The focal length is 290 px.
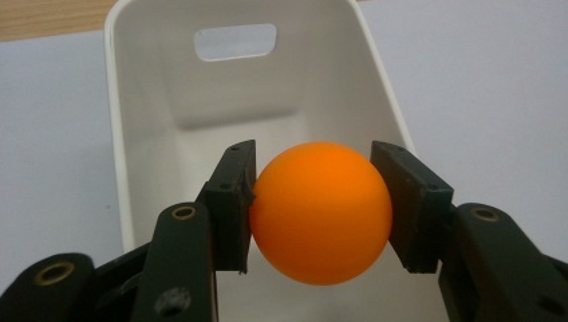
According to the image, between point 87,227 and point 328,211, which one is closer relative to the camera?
point 328,211

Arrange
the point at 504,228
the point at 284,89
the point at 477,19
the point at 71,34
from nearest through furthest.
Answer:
the point at 504,228 < the point at 284,89 < the point at 71,34 < the point at 477,19

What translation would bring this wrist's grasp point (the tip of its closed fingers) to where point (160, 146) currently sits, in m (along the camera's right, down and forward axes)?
(-0.073, -0.009, 0.035)

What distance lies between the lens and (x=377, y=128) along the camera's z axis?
116 mm

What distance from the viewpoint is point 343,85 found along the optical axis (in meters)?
0.140

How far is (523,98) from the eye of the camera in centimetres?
24.6

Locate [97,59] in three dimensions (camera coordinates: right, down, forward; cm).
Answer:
(-13.5, -7.3, 20.8)

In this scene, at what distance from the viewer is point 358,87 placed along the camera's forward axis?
127mm

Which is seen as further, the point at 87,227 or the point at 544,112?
the point at 544,112

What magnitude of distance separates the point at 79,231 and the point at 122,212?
12.2cm

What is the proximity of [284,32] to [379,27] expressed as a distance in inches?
5.88

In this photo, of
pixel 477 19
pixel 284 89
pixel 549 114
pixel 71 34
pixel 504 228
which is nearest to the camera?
pixel 504 228

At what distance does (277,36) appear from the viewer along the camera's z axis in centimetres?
14.5

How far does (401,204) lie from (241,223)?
0.046 m

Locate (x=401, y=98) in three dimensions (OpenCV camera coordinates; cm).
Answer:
(9.3, -5.0, 23.2)

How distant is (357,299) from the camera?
0.546 ft

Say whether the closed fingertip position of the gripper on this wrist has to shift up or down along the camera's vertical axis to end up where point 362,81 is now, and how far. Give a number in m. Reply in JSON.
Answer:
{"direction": "up", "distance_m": 0.036}

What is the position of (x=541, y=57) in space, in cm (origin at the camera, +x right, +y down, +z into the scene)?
(23.6, -9.5, 26.4)

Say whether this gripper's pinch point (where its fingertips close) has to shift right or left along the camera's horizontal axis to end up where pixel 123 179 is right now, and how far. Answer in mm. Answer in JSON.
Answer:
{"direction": "left", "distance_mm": 55}

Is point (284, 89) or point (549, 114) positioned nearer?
point (284, 89)

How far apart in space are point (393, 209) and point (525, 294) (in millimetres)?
40

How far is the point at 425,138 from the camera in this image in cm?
22.2

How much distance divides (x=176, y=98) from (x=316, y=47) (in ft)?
0.266

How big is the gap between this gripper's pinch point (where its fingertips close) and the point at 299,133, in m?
0.090

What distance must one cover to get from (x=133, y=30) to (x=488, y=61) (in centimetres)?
28.2

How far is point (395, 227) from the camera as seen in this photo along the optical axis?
8.7 centimetres

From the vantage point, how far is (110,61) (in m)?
0.095
